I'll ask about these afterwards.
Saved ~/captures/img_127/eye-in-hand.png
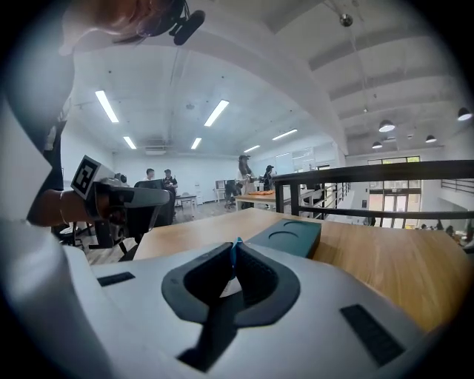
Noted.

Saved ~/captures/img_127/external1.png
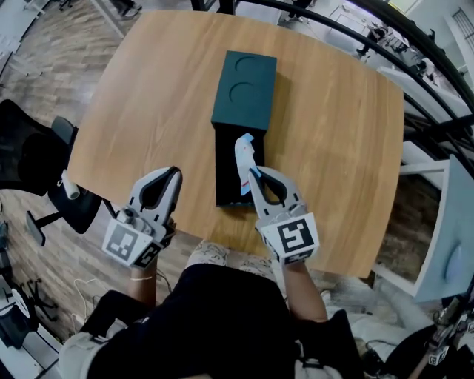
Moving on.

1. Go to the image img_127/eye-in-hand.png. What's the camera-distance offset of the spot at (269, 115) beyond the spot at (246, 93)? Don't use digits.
one hundred twenty-nine centimetres
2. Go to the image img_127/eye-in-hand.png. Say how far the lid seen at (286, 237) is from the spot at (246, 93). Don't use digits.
three hundred ninety-eight centimetres
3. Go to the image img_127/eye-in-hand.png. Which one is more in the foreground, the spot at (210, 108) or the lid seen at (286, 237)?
the lid seen at (286, 237)
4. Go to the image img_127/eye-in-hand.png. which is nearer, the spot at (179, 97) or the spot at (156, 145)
the spot at (179, 97)
